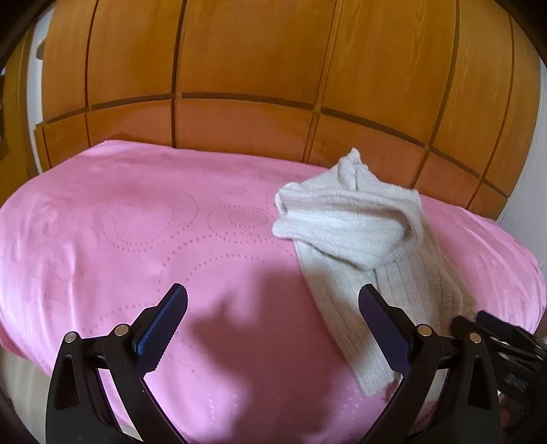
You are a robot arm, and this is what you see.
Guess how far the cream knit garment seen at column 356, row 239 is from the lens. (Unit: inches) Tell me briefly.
Maybe 8.8 inches.
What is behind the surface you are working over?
Curved wooden panelling.
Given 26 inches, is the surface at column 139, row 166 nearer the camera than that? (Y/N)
Y
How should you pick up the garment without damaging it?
Pinch a fold gently and lift slowly.
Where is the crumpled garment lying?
It is lying on the pink cover, to the right of the middle.
